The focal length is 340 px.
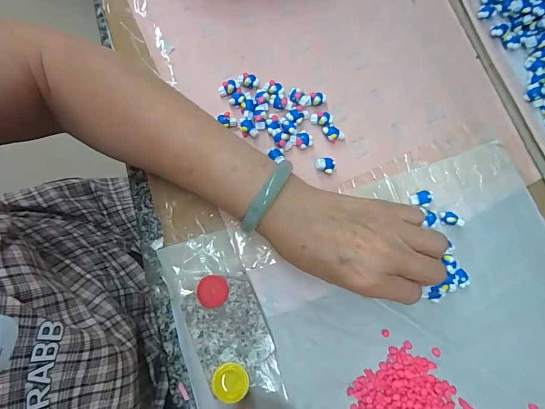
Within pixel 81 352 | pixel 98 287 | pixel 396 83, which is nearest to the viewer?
pixel 81 352

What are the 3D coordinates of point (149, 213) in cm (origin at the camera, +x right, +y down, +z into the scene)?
(-11.7, 0.9, 32.5)

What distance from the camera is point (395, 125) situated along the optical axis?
34.6 cm

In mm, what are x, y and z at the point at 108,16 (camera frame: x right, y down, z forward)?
(-178, -204, 368)

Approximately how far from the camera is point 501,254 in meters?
0.32

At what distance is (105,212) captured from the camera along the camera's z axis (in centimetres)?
39.6

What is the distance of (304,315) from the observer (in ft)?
0.98

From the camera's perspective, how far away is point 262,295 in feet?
1.00

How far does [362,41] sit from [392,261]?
0.845 ft

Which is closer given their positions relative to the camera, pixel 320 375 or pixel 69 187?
pixel 320 375

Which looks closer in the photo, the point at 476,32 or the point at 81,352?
the point at 81,352

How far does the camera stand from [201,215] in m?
0.32

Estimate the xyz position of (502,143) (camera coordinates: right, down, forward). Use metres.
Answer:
(0.232, -0.062, 0.343)

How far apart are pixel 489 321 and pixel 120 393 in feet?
1.01

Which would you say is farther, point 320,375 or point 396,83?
point 396,83

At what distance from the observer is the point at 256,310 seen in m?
0.28

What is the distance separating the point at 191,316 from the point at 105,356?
0.07 meters

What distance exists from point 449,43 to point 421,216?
229 millimetres

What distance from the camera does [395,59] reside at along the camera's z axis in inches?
14.55

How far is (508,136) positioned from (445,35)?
5.11 inches

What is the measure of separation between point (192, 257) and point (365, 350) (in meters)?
0.17

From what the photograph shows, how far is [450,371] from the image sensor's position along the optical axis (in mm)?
296

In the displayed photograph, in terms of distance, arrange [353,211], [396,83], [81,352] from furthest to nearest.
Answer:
[396,83]
[353,211]
[81,352]
